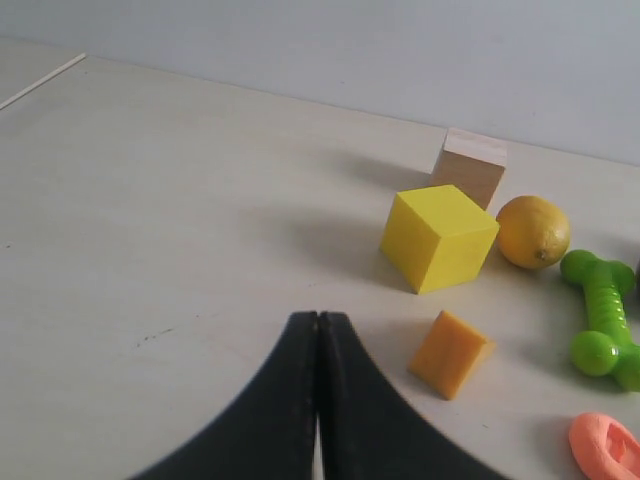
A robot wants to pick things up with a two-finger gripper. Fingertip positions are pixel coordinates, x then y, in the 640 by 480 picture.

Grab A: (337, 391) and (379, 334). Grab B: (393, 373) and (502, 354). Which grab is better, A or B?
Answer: B

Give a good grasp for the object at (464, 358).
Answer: [[402, 324], [495, 400]]

